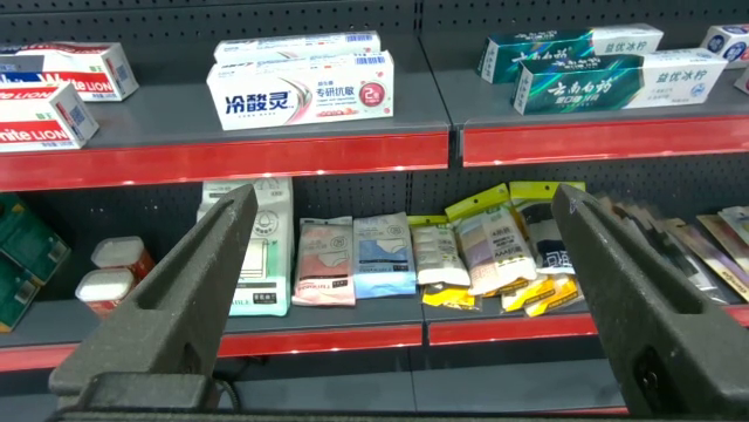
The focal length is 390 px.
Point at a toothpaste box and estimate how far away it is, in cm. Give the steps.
Pixel: (627, 39)
Edges: (480, 60), (656, 46)
Size in the image = √((656 - 480)² + (60 - 46)²) = 177 px
Actual size ≈ 22.2 cm
Distance = focal length × actual size / size in the image = 390 × 22.2 / 177 = 48.9 cm
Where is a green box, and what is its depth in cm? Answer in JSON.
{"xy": [32, 245], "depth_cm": 76.4}
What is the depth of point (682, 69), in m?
0.41
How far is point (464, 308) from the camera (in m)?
0.72
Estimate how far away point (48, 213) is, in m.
0.82
